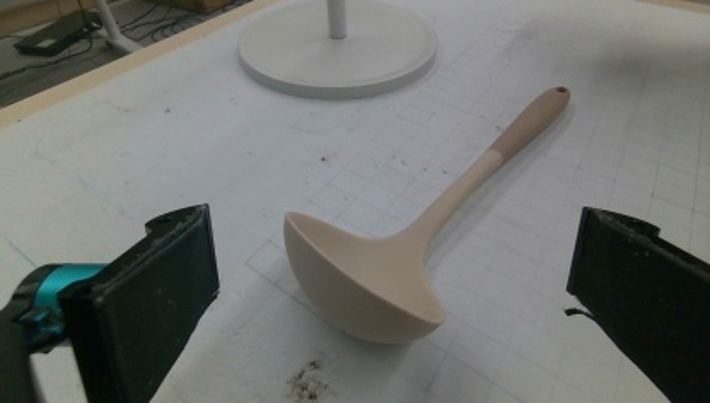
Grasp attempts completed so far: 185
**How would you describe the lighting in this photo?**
The lighting is soft and rather dim, with only faint shadows on the work surface.

**Of the ladle at (381,270) and the spot at pixel (408,151), is the latter farther from the camera? Reply YES or NO.**
YES

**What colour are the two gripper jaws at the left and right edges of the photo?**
Black

**Which is the closer of the two, the spot at pixel (279,332) or the spot at pixel (570,69)?**
Of the spot at pixel (279,332) and the spot at pixel (570,69), the lower depth value goes to the spot at pixel (279,332).

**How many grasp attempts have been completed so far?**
A total of 185 grasp attempts have been completed so far.

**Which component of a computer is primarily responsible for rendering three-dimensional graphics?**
The graphics processing unit (GPU)

**what is distance of the spot at pixel (635,106) to the camera
Measure in cm.**
The distance from the camera to the spot at pixel (635,106) is 32.8 cm.

**Work out whether the spot at pixel (188,159) or the spot at pixel (378,344) is the more distant one.**
Of the spot at pixel (188,159) and the spot at pixel (378,344), the one farther from the camera is the spot at pixel (188,159).

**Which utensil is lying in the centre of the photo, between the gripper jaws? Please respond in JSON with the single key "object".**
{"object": "ladle"}

